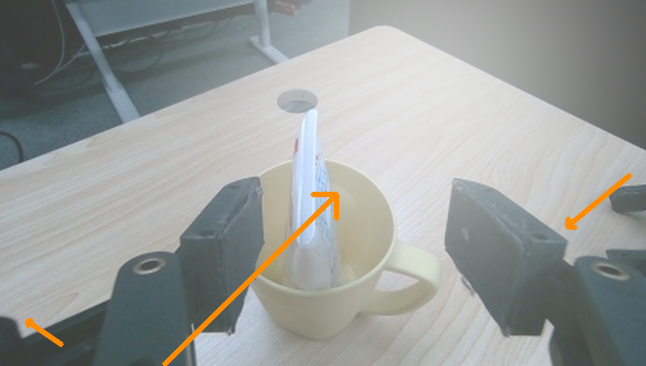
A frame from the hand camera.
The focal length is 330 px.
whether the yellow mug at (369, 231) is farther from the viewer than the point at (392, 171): no
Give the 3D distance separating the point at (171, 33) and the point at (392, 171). about 195.9 cm
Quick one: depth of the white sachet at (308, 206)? about 10.7 cm
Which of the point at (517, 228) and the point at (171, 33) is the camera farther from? the point at (171, 33)
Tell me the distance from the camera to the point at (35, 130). about 130.7 cm
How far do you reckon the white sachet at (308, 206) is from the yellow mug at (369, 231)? about 10.8 cm
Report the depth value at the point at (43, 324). about 22.9 cm
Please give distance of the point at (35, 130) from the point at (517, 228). about 172.9 cm
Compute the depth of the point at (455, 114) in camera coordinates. about 39.6 cm
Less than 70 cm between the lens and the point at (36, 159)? yes
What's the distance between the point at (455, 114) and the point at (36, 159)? about 45.3 cm
